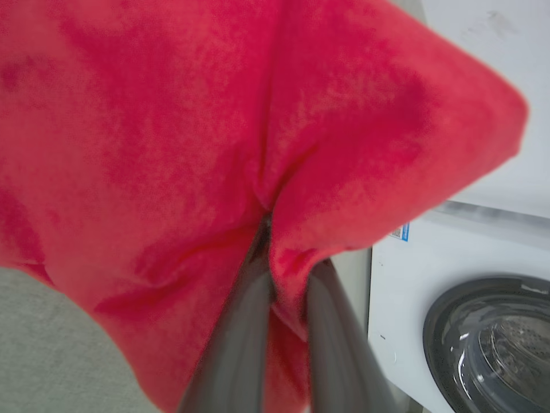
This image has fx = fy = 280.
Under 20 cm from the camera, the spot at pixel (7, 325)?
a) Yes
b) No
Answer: a)
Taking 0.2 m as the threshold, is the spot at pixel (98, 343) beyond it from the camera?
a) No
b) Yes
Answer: a)
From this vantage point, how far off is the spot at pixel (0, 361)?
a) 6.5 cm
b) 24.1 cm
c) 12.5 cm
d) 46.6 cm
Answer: c)
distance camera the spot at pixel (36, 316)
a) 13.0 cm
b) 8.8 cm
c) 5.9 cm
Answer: a)
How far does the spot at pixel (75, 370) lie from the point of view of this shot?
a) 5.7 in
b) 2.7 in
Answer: a)
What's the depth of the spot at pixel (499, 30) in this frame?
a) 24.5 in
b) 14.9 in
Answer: b)
